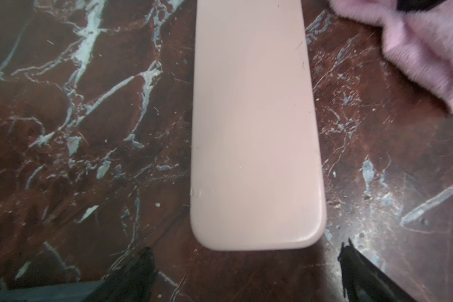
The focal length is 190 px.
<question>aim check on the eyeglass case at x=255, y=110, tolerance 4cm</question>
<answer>no</answer>
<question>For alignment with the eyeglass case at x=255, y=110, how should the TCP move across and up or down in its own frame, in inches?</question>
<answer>0.2in to the right and 2.3in up</answer>
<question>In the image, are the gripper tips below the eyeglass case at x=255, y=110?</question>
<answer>yes</answer>
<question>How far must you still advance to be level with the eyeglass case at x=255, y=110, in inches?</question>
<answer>~1.6in</answer>
